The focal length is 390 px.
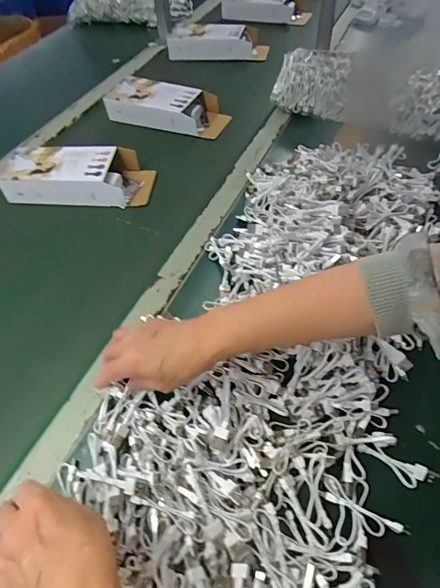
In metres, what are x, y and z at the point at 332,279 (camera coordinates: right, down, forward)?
(0.101, -0.014, 0.354)

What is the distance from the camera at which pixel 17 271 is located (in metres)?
0.64

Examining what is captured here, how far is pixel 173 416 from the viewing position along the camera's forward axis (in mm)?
423

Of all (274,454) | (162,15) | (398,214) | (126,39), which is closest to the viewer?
(274,454)

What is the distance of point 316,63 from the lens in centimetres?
71.5

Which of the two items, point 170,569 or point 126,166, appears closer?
point 170,569

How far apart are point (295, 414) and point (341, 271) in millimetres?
167

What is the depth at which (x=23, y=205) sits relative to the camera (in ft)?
2.17

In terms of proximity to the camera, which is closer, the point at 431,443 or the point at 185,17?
the point at 431,443

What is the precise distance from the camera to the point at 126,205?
26.21 inches

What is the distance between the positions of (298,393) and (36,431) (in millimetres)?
450

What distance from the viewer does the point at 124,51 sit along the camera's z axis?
127.8 centimetres

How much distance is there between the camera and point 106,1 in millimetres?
1115

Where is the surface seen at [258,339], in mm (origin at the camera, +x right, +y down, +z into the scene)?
(34, 40, 356)

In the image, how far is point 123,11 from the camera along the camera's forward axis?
1.12 m

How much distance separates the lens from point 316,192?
0.56 meters

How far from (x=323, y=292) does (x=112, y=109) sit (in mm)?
681

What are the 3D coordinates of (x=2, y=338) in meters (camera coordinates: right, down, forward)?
(-0.357, 0.072, 0.638)

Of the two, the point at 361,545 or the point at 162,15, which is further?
the point at 162,15

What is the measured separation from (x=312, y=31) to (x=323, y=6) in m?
0.10

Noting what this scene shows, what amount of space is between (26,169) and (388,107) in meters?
0.64

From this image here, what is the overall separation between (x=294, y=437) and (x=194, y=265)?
279 millimetres

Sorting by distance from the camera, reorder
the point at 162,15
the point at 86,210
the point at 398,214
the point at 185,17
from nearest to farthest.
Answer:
the point at 398,214
the point at 86,210
the point at 162,15
the point at 185,17
